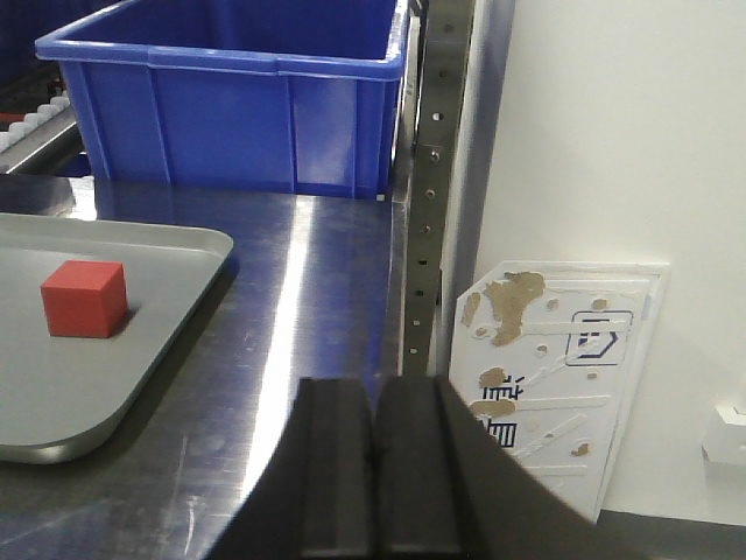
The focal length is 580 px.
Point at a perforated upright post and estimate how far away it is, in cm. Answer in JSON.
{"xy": [431, 175], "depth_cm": 72.3}
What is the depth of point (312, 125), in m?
0.578
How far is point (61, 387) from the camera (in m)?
0.316
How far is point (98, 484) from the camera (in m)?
0.266
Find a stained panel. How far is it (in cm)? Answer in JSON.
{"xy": [560, 363], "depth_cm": 89.9}
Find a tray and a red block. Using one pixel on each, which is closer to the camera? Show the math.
Tray: pixel (70, 398), depth ≈ 30.9 cm
Red block: pixel (82, 298), depth ≈ 34.3 cm
Depths: 30.9 < 34.3
Answer: tray
